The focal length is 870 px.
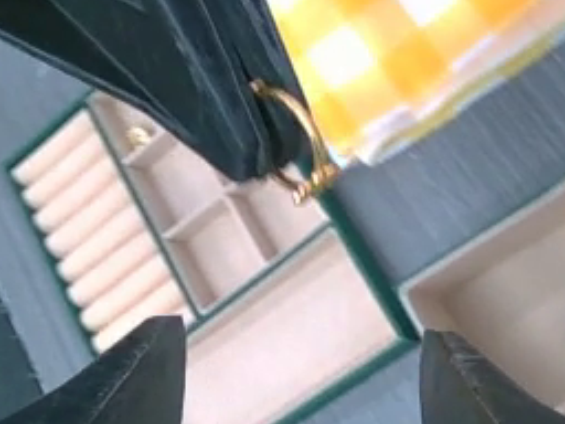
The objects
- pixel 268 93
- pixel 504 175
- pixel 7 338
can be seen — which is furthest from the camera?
pixel 7 338

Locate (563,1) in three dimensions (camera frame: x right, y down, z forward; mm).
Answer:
(128, -96, 390)

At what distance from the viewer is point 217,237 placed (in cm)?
45.4

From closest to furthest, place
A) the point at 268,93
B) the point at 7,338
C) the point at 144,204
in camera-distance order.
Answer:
the point at 268,93 → the point at 144,204 → the point at 7,338

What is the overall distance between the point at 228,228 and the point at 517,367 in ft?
0.535

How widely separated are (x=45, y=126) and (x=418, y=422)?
0.925 feet

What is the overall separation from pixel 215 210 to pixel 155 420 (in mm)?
329

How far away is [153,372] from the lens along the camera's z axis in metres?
0.123

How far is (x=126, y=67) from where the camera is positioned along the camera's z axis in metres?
0.183

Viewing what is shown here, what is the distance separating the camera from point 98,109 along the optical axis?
484mm

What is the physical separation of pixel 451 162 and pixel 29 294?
10.24 inches

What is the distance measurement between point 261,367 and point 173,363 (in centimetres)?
30.2

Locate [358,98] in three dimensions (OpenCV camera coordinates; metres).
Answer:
(0.037, -0.055, 0.422)

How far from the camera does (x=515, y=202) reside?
0.394 m

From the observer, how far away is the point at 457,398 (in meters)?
0.110

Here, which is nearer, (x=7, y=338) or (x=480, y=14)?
(x=480, y=14)

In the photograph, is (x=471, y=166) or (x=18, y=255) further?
(x=18, y=255)

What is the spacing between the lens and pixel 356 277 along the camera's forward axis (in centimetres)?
41.6

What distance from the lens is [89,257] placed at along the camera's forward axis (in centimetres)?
47.3

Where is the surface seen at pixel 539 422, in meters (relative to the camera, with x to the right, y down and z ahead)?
(0.029, 0.024, 0.096)

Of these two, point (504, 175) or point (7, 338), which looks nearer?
point (504, 175)

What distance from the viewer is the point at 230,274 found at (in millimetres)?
448
